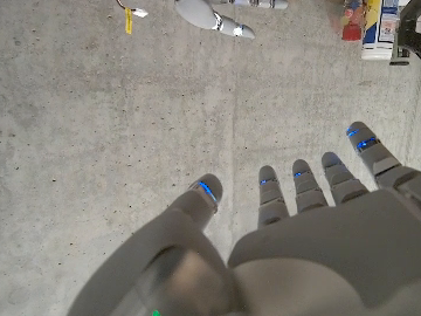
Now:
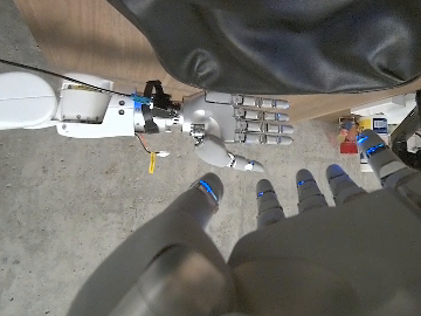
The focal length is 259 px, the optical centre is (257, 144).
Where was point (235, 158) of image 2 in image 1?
[222, 20]
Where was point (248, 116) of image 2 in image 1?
out of view
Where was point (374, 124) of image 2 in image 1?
[384, 3]
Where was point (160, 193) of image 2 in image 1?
[149, 74]
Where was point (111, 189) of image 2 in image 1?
[95, 66]
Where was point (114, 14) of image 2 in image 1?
out of view
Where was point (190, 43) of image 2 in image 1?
out of view
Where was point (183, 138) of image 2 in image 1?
[167, 12]
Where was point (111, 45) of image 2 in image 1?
out of view
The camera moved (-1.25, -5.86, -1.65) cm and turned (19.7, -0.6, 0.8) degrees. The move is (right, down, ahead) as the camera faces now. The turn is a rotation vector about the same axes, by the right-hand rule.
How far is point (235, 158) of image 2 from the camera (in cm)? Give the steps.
In image 1: (222, 20)
Lens distortion: small, but non-square pixels can throw off triangulation
Estimated depth ≈ 48.4 cm
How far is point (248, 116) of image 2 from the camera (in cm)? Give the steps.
In image 1: out of view, so can't triangulate
Estimated depth ≈ 52.0 cm
